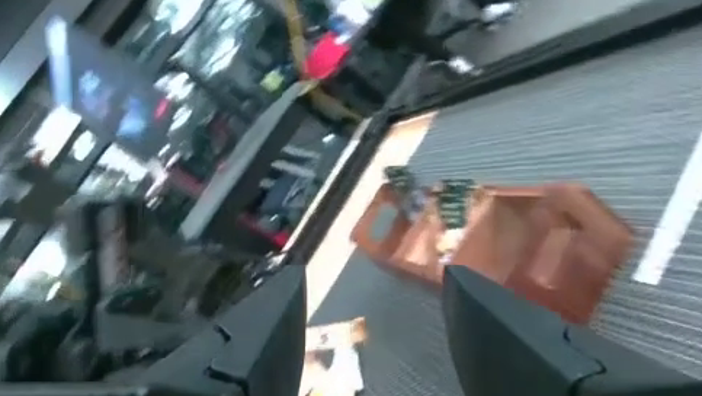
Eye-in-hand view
Operator: Of the two, the spot at pixel (454, 51) and the spot at pixel (314, 77), which is closest to the camera?
(A) the spot at pixel (314, 77)
(B) the spot at pixel (454, 51)
Robot: (A)
Operator: Of the two, the spot at pixel (330, 80) and the spot at pixel (198, 24), which is closest to the camera?
(A) the spot at pixel (198, 24)
(B) the spot at pixel (330, 80)
Robot: (B)
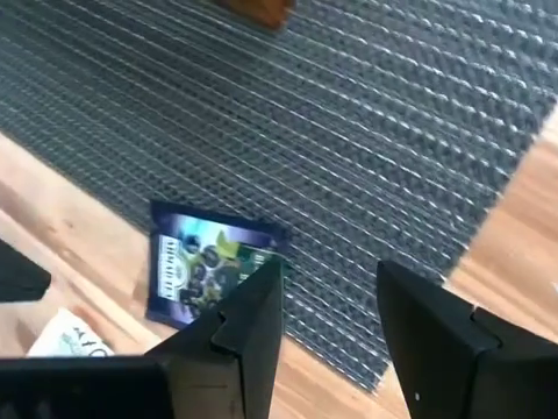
Operator: Of the two, the spot at pixel (506, 295) and the spot at pixel (474, 376), which is closest to the camera?
(A) the spot at pixel (474, 376)
(B) the spot at pixel (506, 295)
Robot: (A)
Operator: Of the two, the spot at pixel (285, 170) and the spot at pixel (395, 84), which is closest to the camera?
(A) the spot at pixel (395, 84)
(B) the spot at pixel (285, 170)
Robot: (A)
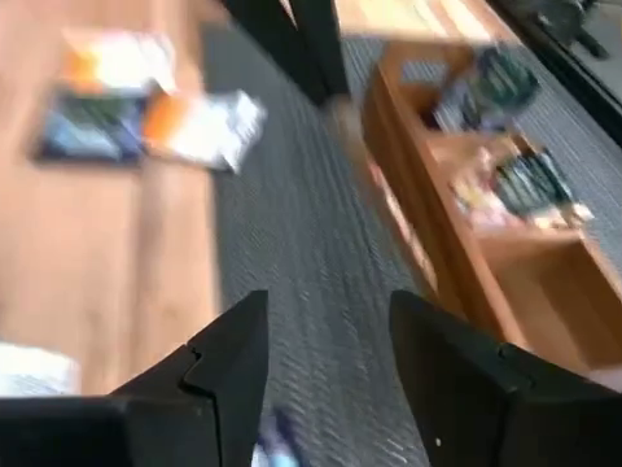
Operator: Of the two, the spot at pixel (79, 284) and the spot at pixel (587, 77), which is closest to the camera?
(A) the spot at pixel (587, 77)
(B) the spot at pixel (79, 284)
Robot: (B)
Operator: Of the two, the spot at pixel (103, 353) and the spot at pixel (316, 214), which is closest to the camera?
(A) the spot at pixel (103, 353)
(B) the spot at pixel (316, 214)
Robot: (A)
